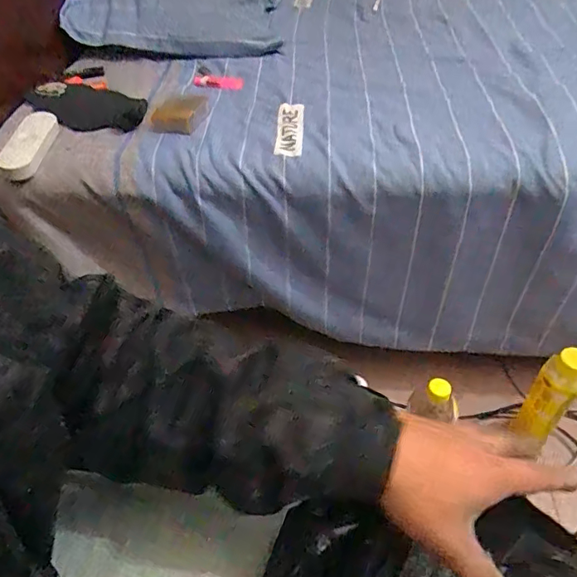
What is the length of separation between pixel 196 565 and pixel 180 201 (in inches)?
17.38

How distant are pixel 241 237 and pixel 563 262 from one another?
443 millimetres

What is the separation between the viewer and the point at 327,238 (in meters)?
0.695

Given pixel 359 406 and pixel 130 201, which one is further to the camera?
pixel 130 201

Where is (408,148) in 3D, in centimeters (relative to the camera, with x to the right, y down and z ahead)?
(16.1, -18.8, 66.7)

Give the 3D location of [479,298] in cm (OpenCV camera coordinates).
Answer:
(28.5, 1.4, 73.9)

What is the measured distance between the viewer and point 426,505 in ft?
1.005

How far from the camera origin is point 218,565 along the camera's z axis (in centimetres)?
38.5

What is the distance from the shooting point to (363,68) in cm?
84.3

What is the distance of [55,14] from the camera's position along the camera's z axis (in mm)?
880

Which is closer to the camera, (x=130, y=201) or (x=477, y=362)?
(x=130, y=201)

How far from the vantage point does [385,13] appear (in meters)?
1.014

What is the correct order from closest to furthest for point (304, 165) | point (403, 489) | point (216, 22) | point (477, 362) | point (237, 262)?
point (403, 489)
point (304, 165)
point (237, 262)
point (477, 362)
point (216, 22)

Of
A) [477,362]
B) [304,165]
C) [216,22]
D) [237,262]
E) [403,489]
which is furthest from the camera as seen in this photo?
[216,22]

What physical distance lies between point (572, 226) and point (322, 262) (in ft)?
1.081

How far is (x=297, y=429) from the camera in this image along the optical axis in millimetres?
312

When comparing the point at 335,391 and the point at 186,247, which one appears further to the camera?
the point at 186,247

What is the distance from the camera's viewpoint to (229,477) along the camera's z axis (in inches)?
12.85

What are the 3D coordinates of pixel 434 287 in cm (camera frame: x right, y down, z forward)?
(22.2, -0.2, 75.3)

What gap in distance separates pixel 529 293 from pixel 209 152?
503 millimetres

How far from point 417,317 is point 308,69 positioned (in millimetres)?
456

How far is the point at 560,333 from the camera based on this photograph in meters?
0.770

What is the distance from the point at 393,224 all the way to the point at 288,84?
1.062 feet
